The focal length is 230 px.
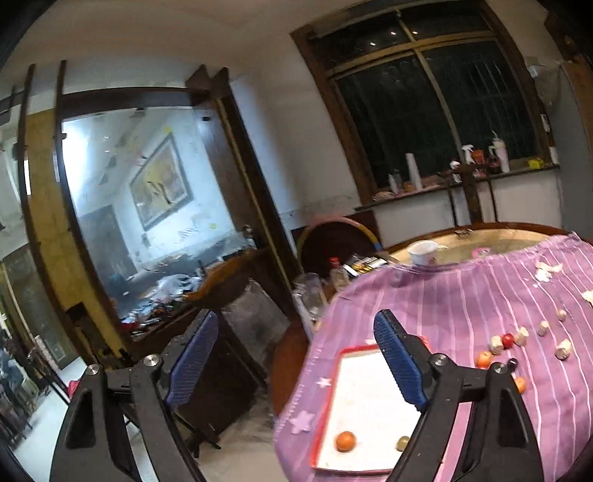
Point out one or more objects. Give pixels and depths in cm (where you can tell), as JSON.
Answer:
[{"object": "green grape", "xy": [403, 443]}, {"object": "red-rimmed white tray", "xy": [365, 395], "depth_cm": 37.0}]

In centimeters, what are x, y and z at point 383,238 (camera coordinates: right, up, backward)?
(72.8, 2.1, -185.2)

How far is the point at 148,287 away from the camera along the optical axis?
1103 millimetres

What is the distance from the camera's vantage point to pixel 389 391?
352 mm

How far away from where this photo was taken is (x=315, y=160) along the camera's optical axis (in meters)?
1.89

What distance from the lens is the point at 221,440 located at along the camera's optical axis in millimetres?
988

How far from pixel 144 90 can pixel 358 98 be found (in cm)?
163.7

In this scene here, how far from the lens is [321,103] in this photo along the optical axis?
5.519 ft

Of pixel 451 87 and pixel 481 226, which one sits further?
pixel 451 87

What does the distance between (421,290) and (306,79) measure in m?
1.87

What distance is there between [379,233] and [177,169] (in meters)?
1.64

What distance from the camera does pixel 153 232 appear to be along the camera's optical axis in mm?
1187

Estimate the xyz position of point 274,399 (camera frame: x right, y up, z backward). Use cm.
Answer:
(-5.5, -38.9, -47.2)

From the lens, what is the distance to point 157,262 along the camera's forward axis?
1.18m

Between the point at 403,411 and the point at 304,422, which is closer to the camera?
the point at 403,411

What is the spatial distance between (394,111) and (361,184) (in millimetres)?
691

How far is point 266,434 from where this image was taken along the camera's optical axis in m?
1.00

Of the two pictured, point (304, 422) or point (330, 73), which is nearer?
point (304, 422)
